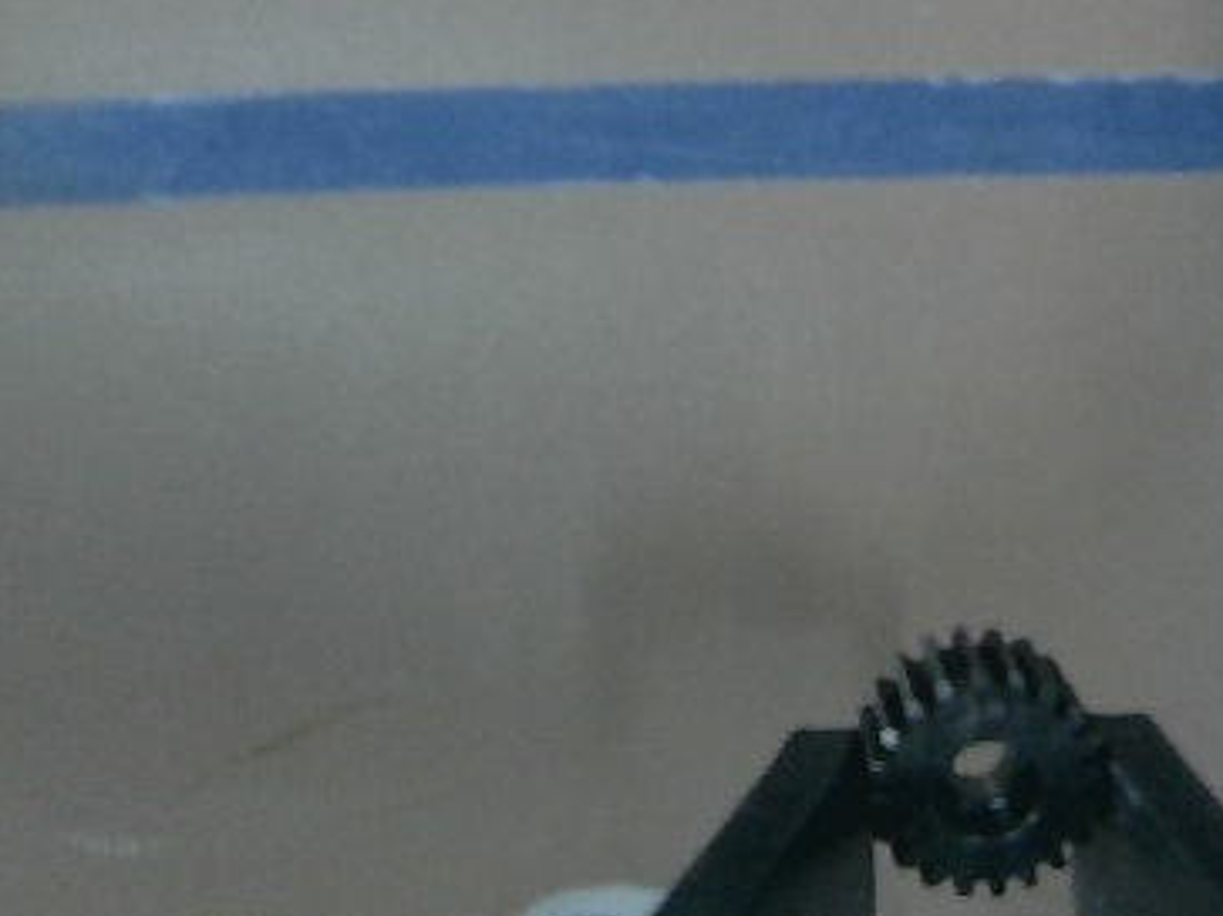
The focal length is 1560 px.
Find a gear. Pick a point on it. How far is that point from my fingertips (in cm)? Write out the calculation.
Where the fingertips would meet: pixel (962, 805), depth ≈ 16.0 cm
Gear: pixel (985, 759), depth ≈ 14.2 cm
Forward = object depth − fingertip depth = 14.2 − 16.0 = -1.8 cm
Right of the fingertips ≈ 0.1 cm
Down from the fingertips ≈ -1.1 cm
Total distance = √(forward² + right² + down²) = √((-1.8)² + 0.1² + (-1.1)²) = 2.1 cm
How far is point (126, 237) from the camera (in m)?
0.16
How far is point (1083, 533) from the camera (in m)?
0.17
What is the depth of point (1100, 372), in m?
0.17
